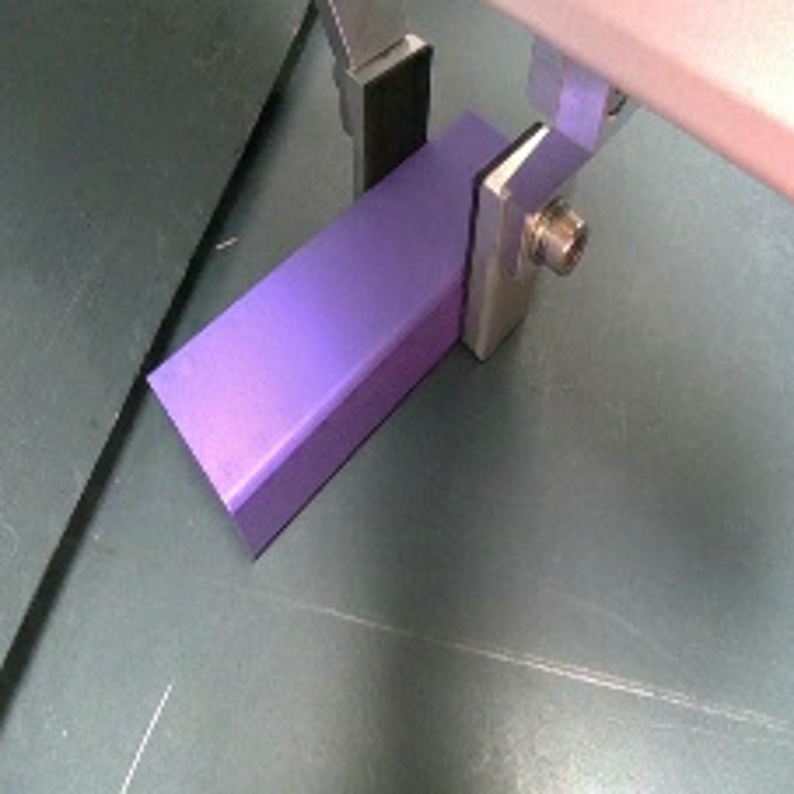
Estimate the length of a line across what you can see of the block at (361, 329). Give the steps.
True size ≈ 4.4 cm
Edge pixels: (292, 260), (415, 384)
Size in the image = √((415 − 292)² + (384 − 260)²) = 175 px
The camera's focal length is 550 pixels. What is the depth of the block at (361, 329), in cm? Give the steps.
Distance = focal length × true size ÷ size in the image = 550 × 4.4 ÷ 175 = 13.8 cm
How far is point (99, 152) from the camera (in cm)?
13.2
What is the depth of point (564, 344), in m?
0.142
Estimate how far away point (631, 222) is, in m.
0.162
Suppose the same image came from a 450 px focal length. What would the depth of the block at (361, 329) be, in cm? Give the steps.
Distance = focal length × true size ÷ size in the image = 450 × 4.4 ÷ 175 = 11.3 cm
